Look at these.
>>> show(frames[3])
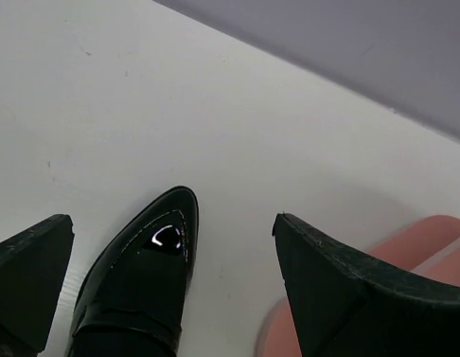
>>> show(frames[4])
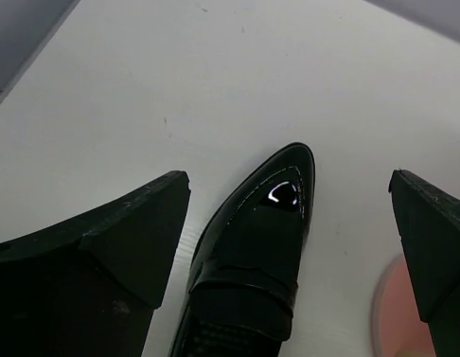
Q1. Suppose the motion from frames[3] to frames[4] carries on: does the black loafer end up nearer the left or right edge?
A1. right

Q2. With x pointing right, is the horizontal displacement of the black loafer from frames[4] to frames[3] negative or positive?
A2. negative

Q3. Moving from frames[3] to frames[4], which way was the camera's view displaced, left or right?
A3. left

